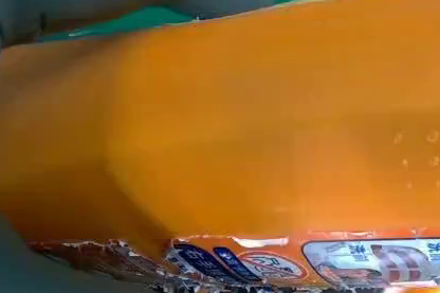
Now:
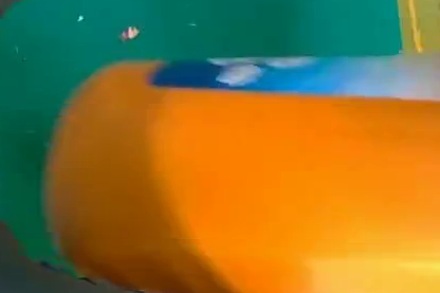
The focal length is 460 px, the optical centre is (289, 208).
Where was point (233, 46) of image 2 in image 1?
out of view
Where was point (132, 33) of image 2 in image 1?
out of view
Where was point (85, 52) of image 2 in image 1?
out of view
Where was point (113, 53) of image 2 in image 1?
out of view
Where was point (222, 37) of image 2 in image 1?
out of view
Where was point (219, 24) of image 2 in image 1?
out of view
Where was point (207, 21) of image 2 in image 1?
out of view
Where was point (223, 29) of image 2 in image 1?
out of view
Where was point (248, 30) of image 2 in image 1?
out of view
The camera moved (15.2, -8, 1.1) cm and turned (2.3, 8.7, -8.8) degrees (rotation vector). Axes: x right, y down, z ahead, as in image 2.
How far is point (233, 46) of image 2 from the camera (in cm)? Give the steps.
Match in image 1: out of view, so can't triangulate
Estimated depth ≈ 23.2 cm
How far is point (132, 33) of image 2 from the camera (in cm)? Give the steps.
Match in image 1: out of view, so can't triangulate
Estimated depth ≈ 20.8 cm
